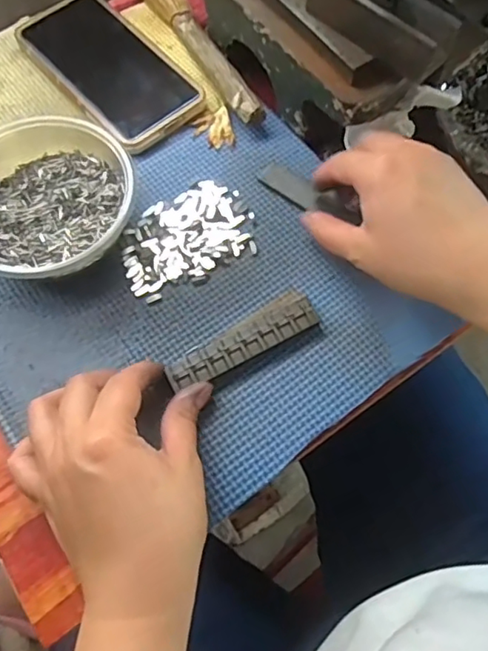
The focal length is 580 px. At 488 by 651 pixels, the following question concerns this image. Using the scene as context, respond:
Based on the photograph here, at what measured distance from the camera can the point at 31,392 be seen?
0.344 m

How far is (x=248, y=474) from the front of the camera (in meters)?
0.329

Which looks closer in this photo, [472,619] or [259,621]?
[472,619]

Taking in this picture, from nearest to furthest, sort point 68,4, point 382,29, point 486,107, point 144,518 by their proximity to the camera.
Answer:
1. point 144,518
2. point 382,29
3. point 486,107
4. point 68,4

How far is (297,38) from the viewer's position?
0.368 metres

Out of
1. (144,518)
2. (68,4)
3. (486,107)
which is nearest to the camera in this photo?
(144,518)

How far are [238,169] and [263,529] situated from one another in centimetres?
78.1

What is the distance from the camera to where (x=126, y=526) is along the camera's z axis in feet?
0.853

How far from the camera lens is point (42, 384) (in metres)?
0.345

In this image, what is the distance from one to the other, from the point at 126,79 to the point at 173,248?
150mm

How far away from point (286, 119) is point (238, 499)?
0.269 m

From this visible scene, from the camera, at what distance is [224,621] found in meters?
0.444

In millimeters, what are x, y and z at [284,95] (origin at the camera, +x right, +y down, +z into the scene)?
(29, -164, 405)

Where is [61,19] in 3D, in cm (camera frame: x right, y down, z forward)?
(-14.8, -24.7, 45.0)

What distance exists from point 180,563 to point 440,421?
0.852 feet

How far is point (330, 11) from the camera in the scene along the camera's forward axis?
0.350 meters

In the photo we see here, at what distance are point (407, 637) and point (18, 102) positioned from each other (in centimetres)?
44.1

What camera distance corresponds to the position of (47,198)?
1.215 feet

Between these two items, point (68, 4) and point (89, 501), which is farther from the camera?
point (68, 4)

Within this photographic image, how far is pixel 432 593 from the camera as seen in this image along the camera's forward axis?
37.3 cm

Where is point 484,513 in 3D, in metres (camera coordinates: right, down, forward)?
(0.176, 0.137, 0.433)

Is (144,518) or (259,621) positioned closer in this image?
(144,518)

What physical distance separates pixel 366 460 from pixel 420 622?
0.139 metres
